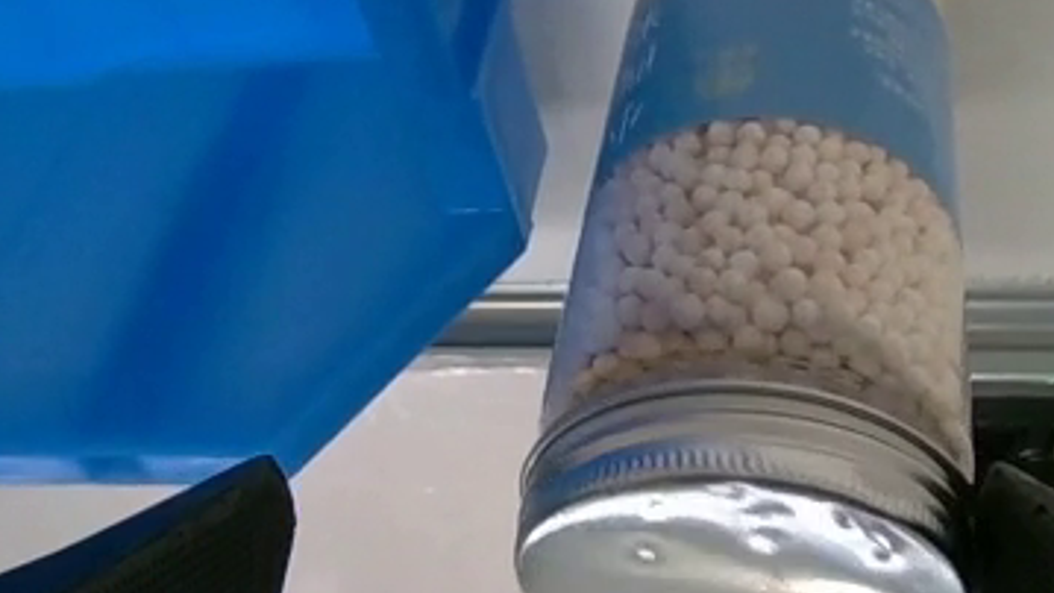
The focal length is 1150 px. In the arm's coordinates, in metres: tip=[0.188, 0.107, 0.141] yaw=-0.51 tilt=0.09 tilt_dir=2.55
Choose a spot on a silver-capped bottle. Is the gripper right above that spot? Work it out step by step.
Silver-capped bottle: pixel (764, 224)
Spot straight below the gripper: (630, 488)
Offset right in the image ≈ 0.015 m
Offset up in the image ≈ 0.024 m
Image right, in the arm's axes = (cos(yaw), sin(yaw)) = (cos(-0.51), sin(-0.51)) = (0.873, -0.488)
Image up, in the arm's axes = (-sin(yaw), cos(yaw)) = (0.488, 0.873)
Move = offset right × image right + offset up × image up = 0.015 × (0.873, -0.488) + 0.024 × (0.488, 0.873) = (0.025, 0.014) m
Target = tip + move = (0.188, 0.107) + (0.025, 0.014) = (0.213, 0.121) m
Distance to move = √(0.025² + 0.014²) = 0.029 m
Lined up (within 0.02 m)? 0.029 ≥ 0.02, so no
